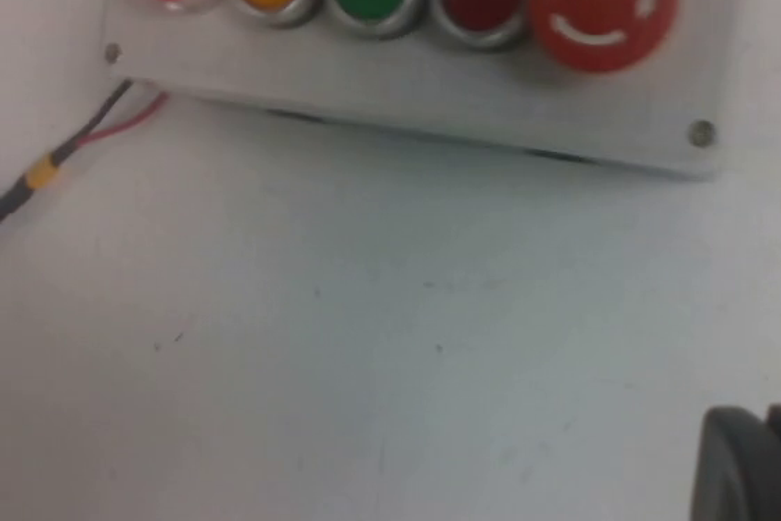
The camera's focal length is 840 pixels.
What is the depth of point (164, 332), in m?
0.362
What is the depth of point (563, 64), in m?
0.223
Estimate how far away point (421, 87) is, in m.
0.253
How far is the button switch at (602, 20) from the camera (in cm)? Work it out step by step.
Physical span: about 3.6 cm
Edge pixels: (532, 20), (674, 20)
Span in pixels = 674 - 532 = 142 px
Depth = focal length * physical span / span in pixels = 840 * 3.6 / 142 = 21.3 cm
